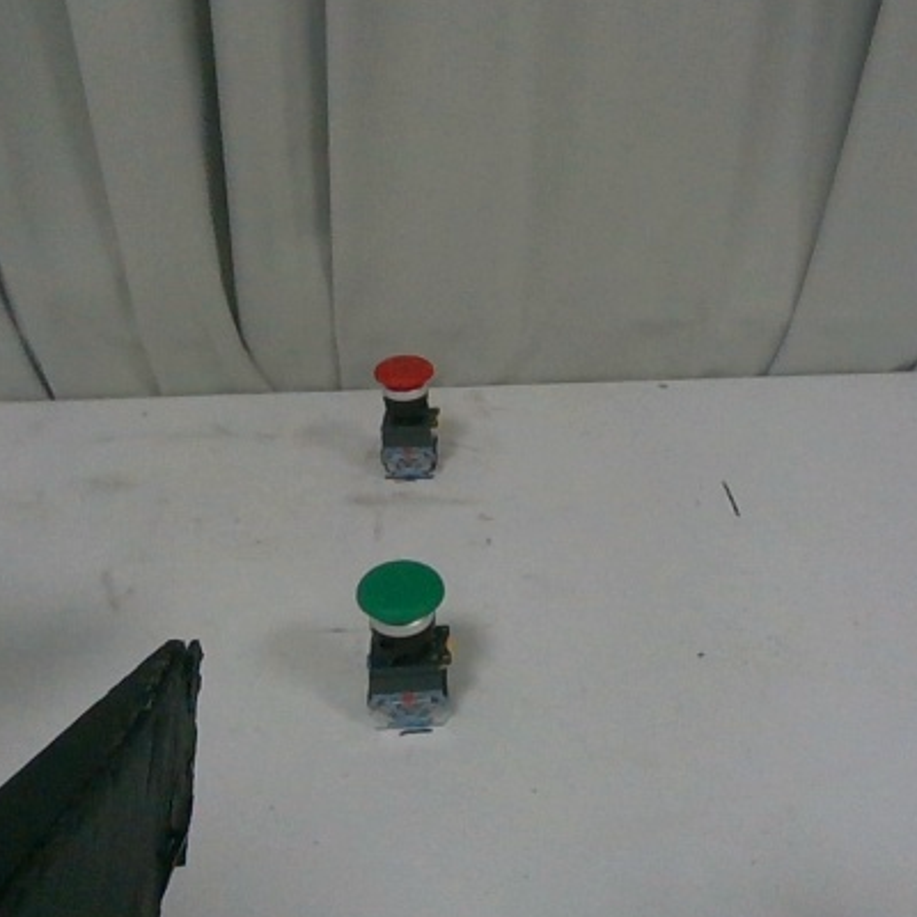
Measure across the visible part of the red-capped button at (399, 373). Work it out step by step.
Real span ≈ 3.6 cm
Opposite edges: (374, 373), (432, 373)
Span in the image = 432 − 374 = 58 px
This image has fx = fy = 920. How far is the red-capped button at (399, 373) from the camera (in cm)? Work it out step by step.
Depth = focal length × real span / span in the image = 920 × 3.6 / 58 = 57.1 cm
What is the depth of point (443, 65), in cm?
55.8
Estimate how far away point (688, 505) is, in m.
0.571
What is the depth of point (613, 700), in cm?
43.6
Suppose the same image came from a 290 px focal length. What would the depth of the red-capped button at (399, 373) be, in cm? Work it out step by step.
Depth = focal length × real span / span in the image = 290 × 3.6 / 58 = 18.0 cm
